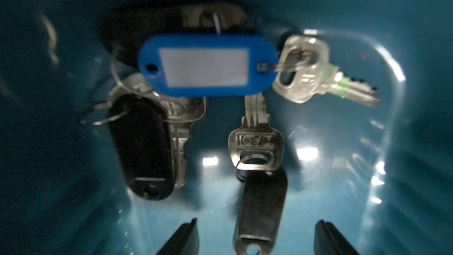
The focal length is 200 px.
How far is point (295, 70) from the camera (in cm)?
8.3
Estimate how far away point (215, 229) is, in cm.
11.1
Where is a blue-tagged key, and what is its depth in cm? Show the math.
Location: (189, 66)
Edge pixels: (138, 65), (256, 65)
Span in the image = 256 - 138 = 118 px
Real span ~ 3.9 cm
Distance = focal length * real span / span in the image = 200 * 3.9 / 118 = 6.6 cm
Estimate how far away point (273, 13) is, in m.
0.076
